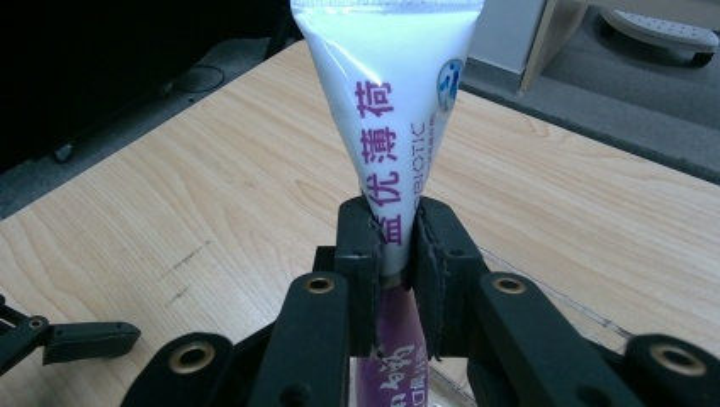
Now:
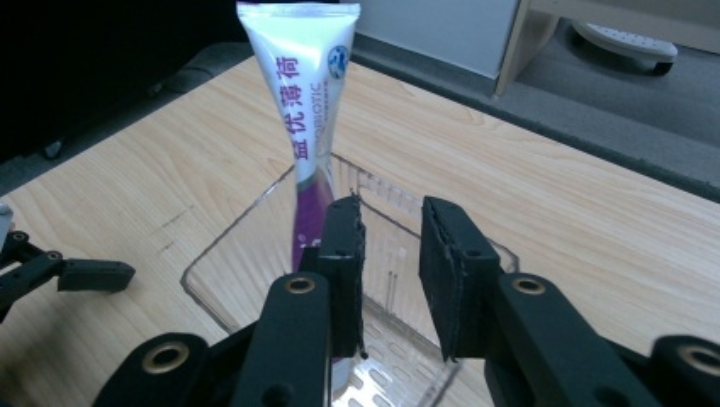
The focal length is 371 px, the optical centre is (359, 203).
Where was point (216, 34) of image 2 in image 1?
[229, 29]
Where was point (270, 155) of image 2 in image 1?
[298, 176]
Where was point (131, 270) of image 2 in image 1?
[135, 331]
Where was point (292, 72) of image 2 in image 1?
[383, 106]
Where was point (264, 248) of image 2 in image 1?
hidden
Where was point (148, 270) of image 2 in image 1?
[157, 326]
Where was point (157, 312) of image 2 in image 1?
hidden
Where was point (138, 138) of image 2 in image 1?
[145, 155]
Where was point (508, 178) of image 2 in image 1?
[588, 206]
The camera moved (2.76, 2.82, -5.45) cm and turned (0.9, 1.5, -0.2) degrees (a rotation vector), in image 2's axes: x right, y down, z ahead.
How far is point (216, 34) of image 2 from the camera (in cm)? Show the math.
Match in image 1: (229, 29)
Lens distortion: small
With the camera's turn undone = (229, 29) rotated by (-0.9, -1.5, 0.2) degrees = (220, 34)
Shift in x = 220 - 216 = 4 px, too small to triangulate
Depth ≈ 153.8 cm
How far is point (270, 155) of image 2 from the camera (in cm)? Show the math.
Match in image 1: (298, 176)
Lens distortion: small
With the camera's turn undone = (298, 176) rotated by (-0.9, -1.5, 0.2) degrees = (288, 182)
Shift in y = 182 - 155 = 27 px
Pixels from centre = 182 - 203 = -21 px
Depth = (focal length * move down - pixels from centre * move ahead) / shift = (371 * 2.82 - (-21) * (-5.45)) / 27 = (1046.22 - 114.45) / 27 = 931.77 / 27 = 34.5 cm
